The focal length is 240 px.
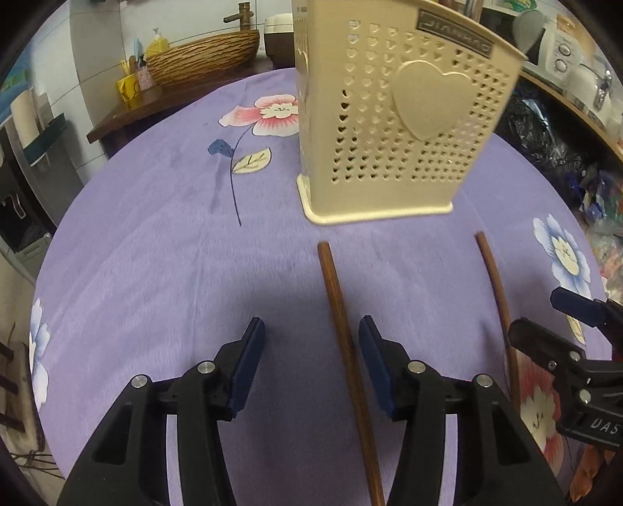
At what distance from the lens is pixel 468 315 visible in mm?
130

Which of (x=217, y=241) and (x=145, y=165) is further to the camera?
(x=145, y=165)

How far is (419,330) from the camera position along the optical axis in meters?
0.12

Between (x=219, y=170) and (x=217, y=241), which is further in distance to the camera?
(x=219, y=170)

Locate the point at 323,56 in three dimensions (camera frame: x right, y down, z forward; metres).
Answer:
(0.005, -0.086, 0.073)

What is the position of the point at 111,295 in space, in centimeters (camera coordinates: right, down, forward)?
(-14.6, 2.5, 12.7)

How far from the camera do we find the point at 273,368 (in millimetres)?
112

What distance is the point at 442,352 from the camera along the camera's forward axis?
0.12 metres

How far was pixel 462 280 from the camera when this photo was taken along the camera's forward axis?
14.5cm

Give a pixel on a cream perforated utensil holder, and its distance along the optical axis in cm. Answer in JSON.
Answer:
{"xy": [400, 128], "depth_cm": 10.9}

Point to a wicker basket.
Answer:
(202,58)

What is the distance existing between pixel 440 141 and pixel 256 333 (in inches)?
5.94

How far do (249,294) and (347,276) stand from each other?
0.06m

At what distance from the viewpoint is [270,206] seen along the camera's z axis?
175mm

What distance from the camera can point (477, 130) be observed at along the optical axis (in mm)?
110

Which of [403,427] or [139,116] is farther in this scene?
[139,116]

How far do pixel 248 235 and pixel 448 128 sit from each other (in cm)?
14.8

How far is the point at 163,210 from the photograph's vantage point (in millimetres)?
172

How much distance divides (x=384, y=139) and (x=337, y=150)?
0.093ft
